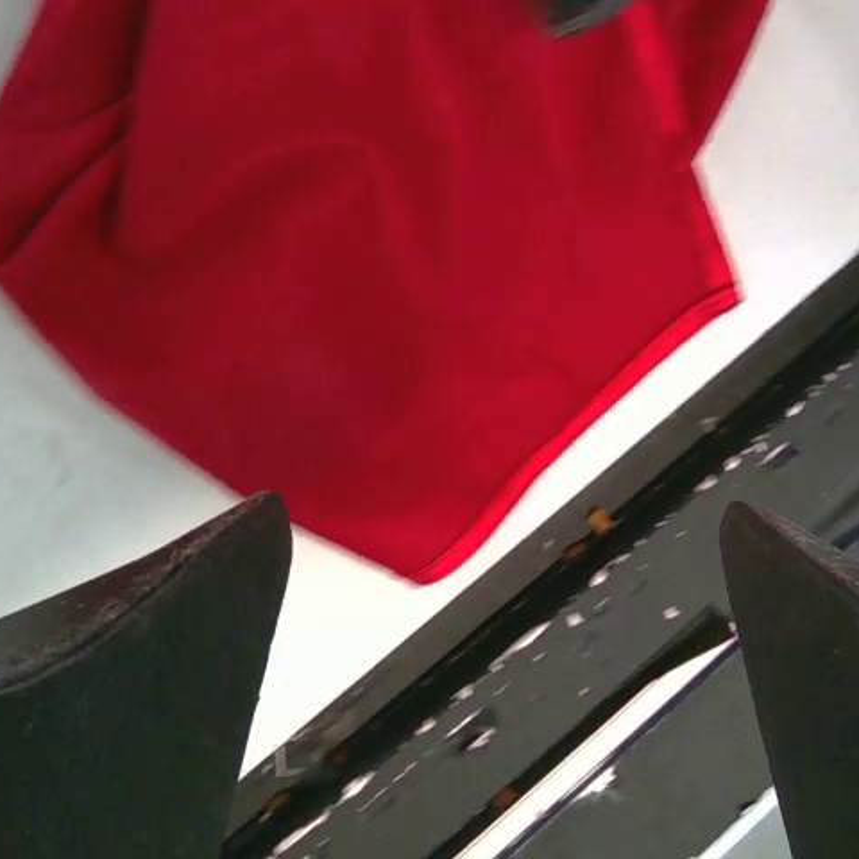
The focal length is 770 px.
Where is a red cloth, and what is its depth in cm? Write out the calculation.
Location: (355, 246)
Edges: (6, 291), (734, 291)
Span in pixels = 734 − 6 = 728 px
True span ≈ 23.9 cm
Depth = focal length × true span / span in pixels = 770 × 23.9 / 728 = 25.3 cm
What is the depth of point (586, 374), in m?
0.274
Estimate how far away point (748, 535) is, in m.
0.136
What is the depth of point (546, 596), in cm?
27.8
